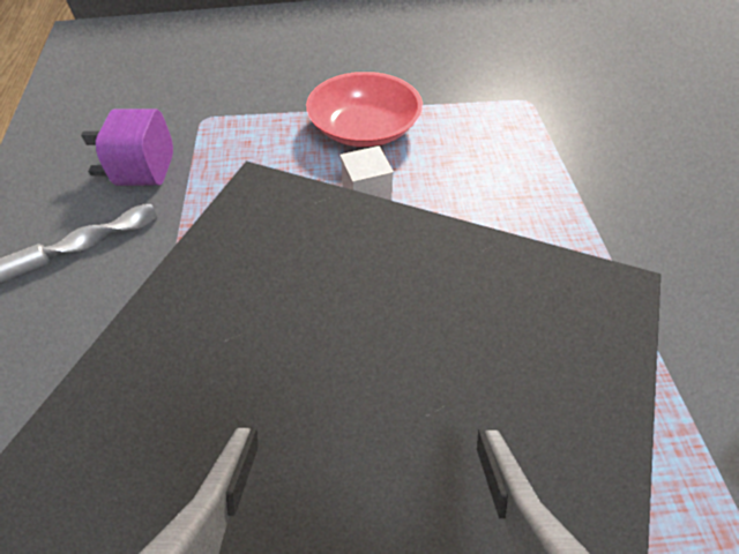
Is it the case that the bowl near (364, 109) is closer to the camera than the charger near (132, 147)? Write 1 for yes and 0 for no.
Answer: 0
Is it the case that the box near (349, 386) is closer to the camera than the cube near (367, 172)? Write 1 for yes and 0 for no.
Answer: 1
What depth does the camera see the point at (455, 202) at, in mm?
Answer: 317 millimetres
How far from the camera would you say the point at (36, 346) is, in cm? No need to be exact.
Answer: 25 centimetres
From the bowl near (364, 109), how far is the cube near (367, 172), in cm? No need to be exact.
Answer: 10 centimetres
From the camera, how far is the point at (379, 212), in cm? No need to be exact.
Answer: 28 centimetres
